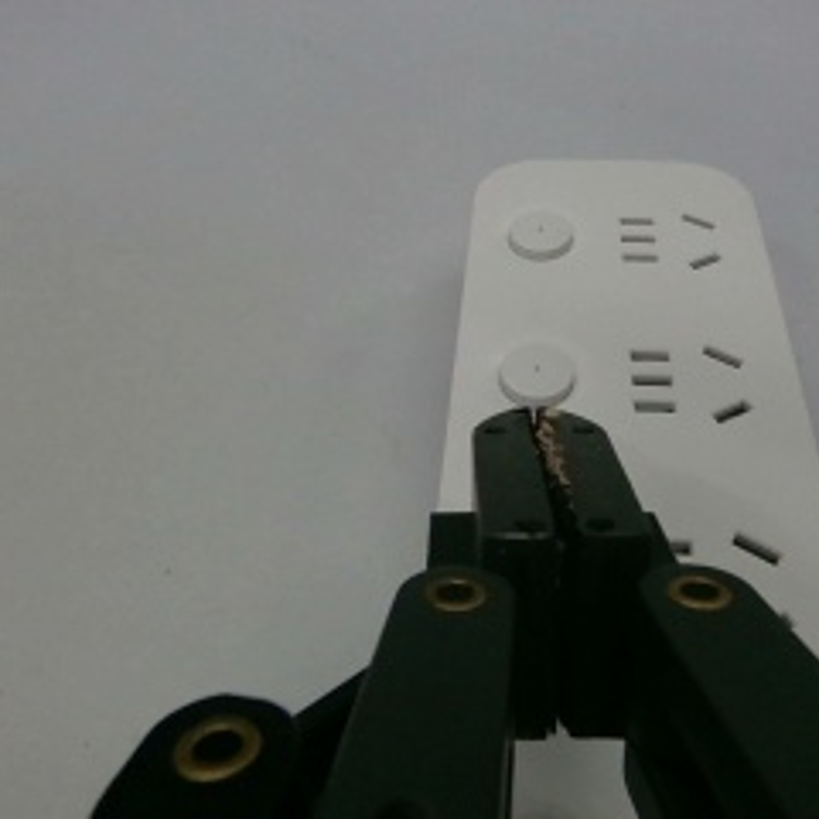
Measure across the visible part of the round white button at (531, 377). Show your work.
True size ≈ 1.4 cm
Endpoints: (499, 377), (575, 377)
Apparent size = 575 - 499 = 76 px
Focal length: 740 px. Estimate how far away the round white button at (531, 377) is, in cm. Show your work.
Depth = focal length · true size / apparent size = 740 · 1.4 / 76 = 13.6 cm
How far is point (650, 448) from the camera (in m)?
0.132
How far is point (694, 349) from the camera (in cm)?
14.6
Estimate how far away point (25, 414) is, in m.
0.181
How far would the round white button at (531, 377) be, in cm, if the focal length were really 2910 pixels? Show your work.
Depth = focal length · true size / apparent size = 2910 · 1.4 / 76 = 53.6 cm
